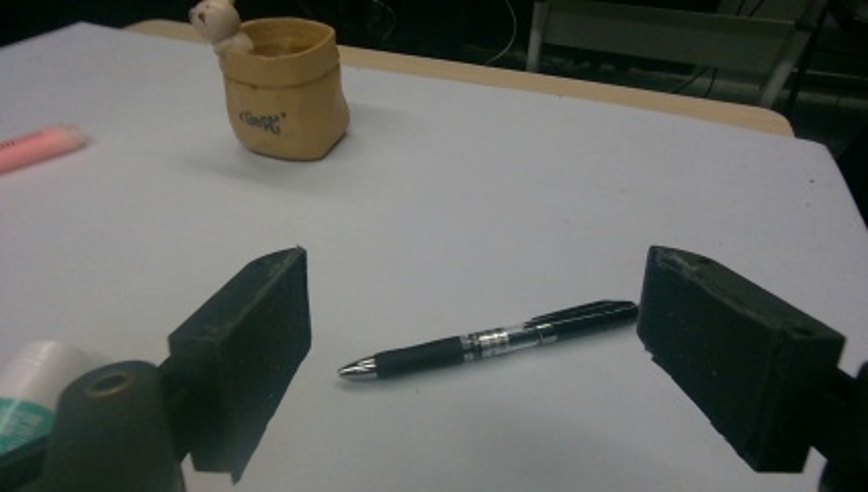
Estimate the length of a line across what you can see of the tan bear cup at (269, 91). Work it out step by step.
Real size ≈ 7.9 cm
Endpoints: (226, 98), (341, 81)
Size in pixels = √((341 - 226)² + (98 - 81)²) = 116 px
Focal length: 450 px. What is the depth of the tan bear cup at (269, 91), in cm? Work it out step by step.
Distance from the camera = focal length × real size / size in pixels = 450 × 7.9 / 116 = 30.6 cm
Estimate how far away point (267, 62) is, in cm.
27.1
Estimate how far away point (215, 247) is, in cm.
26.0
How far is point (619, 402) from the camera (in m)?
0.184
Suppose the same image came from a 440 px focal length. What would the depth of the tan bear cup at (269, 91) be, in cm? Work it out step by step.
Distance from the camera = focal length × real size / size in pixels = 440 × 7.9 / 116 = 30.0 cm
